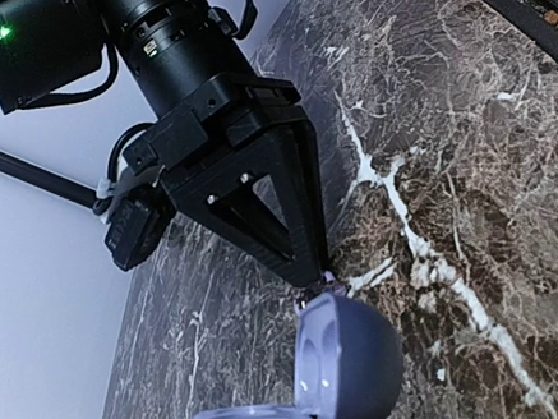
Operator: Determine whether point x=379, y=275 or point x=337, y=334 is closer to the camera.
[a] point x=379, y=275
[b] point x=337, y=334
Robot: b
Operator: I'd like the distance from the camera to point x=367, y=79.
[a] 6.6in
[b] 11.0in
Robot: b
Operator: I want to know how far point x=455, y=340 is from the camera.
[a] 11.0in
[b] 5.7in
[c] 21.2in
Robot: b
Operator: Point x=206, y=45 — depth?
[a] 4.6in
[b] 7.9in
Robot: b
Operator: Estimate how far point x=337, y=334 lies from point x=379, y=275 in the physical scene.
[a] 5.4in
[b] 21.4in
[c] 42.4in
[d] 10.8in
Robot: a
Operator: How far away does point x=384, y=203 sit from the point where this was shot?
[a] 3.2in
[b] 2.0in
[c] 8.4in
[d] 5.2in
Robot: c
